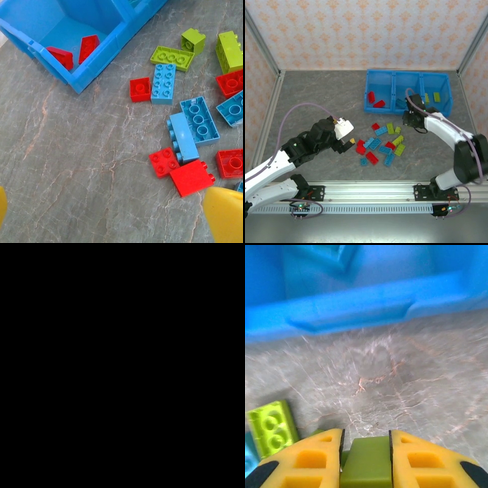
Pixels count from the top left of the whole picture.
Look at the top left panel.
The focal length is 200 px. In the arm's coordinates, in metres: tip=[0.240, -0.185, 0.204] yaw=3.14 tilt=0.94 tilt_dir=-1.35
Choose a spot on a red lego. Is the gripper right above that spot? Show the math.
Red lego: at (163, 162)
Spot straight below the gripper: (150, 210)
Error right in the image ≈ 0.026 m
Error up in the image ≈ 0.058 m
Image right, in the arm's axes = (cos(yaw), sin(yaw)) = (cos(3.14), sin(3.14)) = (-1.000, 0.002)
Image up, in the arm's axes = (-sin(yaw), cos(yaw)) = (-0.002, -1.000)
Move = error right × image right + error up × image up = 0.026 × (-1.000, 0.002) + 0.058 × (-0.002, -1.000) = (-0.026, -0.058) m
Target = tip + move = (0.240, -0.185) + (-0.026, -0.058) = (0.214, -0.243) m
Length of the move = √((-0.026)² + (-0.058)²) = 0.064 m
Lined up (within 0.02 m)? 0.064 ≥ 0.02, so no
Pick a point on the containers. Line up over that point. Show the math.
Containers: at (94, 71)
Spot straight below the gripper: (150, 210)
Error right in the image ≈ -0.066 m
Error up in the image ≈ 0.220 m
Image right, in the arm's axes = (cos(yaw), sin(yaw)) = (cos(3.14), sin(3.14)) = (-1.000, 0.002)
Image up, in the arm's axes = (-sin(yaw), cos(yaw)) = (-0.002, -1.000)
Move = error right × image right + error up × image up = -0.066 × (-1.000, 0.002) + 0.220 × (-0.002, -1.000) = (0.066, -0.220) m
Target = tip + move = (0.240, -0.185) + (0.066, -0.220) = (0.306, -0.405) m
Length of the move = √(0.066² + (-0.220)²) = 0.230 m
Lined up before the move (within 0.02 m)? 0.230 ≥ 0.02, so no
